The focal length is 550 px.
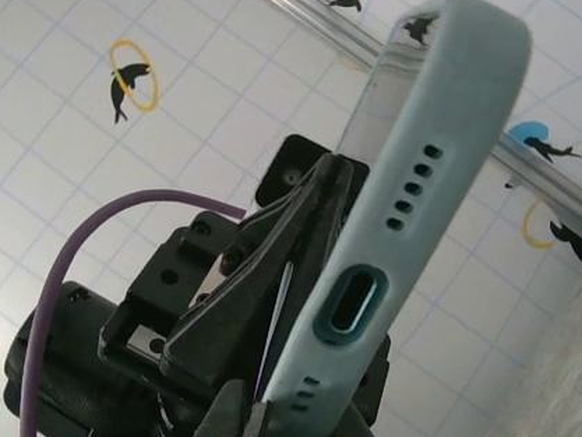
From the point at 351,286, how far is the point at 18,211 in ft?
2.534

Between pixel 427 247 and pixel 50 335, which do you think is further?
pixel 50 335

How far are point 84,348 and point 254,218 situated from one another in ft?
0.377

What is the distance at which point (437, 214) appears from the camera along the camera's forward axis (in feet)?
0.200

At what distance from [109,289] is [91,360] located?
1.665 feet

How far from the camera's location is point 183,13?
0.796 metres

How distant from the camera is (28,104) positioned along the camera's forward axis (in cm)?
75.6

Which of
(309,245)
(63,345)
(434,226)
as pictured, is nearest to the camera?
(434,226)

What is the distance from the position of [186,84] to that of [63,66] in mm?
178

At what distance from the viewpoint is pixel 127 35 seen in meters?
0.783

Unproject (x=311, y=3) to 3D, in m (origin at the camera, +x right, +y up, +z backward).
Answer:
(0.030, 0.313, -0.790)

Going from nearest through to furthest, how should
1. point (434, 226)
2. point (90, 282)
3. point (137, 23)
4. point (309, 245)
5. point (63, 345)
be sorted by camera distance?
point (434, 226) < point (309, 245) < point (63, 345) < point (90, 282) < point (137, 23)

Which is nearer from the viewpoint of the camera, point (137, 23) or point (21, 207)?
point (21, 207)

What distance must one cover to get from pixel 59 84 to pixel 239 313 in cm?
71.3

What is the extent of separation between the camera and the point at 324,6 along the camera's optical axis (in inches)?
31.07

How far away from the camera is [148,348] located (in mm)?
194

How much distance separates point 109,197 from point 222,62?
0.254 metres

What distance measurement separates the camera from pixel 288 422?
0.074m

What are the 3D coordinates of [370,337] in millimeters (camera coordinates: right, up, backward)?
(10, -15, -68)

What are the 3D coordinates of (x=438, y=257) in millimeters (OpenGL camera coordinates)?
(210, -55, -788)

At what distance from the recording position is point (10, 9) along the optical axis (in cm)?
76.9

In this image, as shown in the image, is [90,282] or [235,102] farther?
[235,102]

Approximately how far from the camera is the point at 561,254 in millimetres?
807
